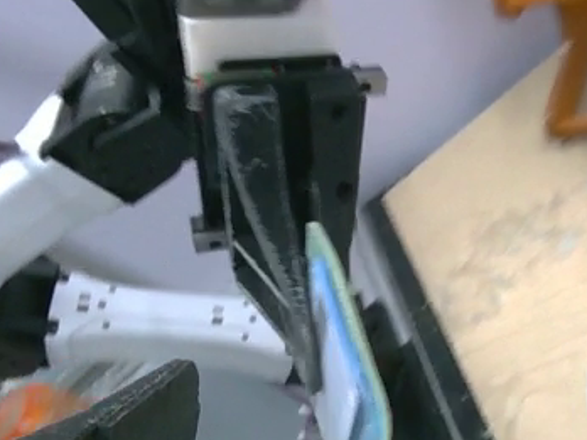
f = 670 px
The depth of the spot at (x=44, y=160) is 15.1 inches.
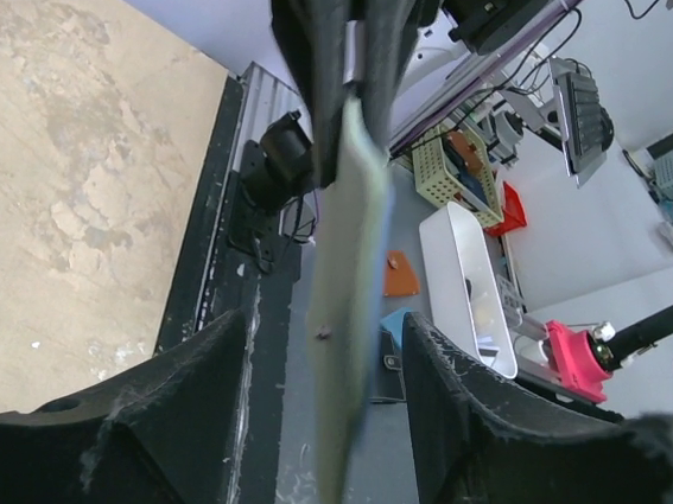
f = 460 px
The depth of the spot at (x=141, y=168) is 21.9 inches.
